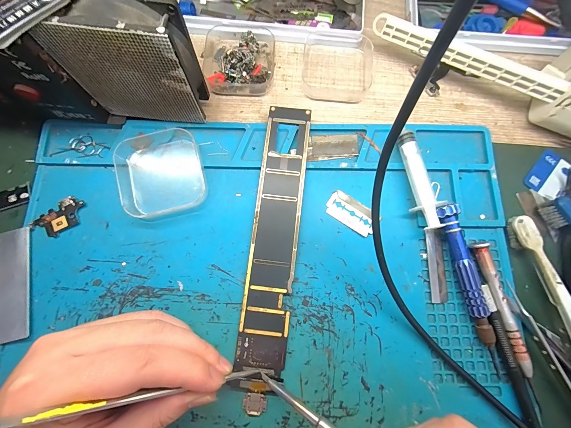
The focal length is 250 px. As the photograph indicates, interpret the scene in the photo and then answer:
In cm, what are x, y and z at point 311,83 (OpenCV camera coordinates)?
(2.4, -12.1, 23.4)

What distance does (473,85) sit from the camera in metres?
0.237

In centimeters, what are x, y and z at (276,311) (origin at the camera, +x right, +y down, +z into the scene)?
(-0.7, 7.1, 18.4)

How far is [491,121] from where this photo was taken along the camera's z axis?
0.229m

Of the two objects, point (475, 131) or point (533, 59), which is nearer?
point (475, 131)

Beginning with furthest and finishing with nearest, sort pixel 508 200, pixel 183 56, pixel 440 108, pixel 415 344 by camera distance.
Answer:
1. pixel 440 108
2. pixel 508 200
3. pixel 415 344
4. pixel 183 56

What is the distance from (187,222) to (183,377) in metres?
0.107

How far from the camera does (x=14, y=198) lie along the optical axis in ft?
0.661

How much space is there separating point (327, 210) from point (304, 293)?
68 mm

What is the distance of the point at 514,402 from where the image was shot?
0.173 meters

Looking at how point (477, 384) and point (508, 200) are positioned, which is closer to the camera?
point (477, 384)

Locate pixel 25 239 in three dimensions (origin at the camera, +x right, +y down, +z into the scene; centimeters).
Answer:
(-19.8, 2.0, 19.1)

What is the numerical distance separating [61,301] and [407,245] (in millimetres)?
265

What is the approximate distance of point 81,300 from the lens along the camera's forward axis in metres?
0.186

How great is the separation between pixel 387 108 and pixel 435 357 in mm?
207

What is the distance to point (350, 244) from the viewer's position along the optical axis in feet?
0.651

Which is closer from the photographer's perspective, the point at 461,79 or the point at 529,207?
the point at 529,207

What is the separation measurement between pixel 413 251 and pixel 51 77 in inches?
10.99

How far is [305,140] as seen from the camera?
20.8cm

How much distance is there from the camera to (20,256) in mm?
187

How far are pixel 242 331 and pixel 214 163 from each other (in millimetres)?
133

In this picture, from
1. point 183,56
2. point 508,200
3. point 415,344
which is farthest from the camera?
point 508,200

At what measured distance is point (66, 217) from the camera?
19.6cm
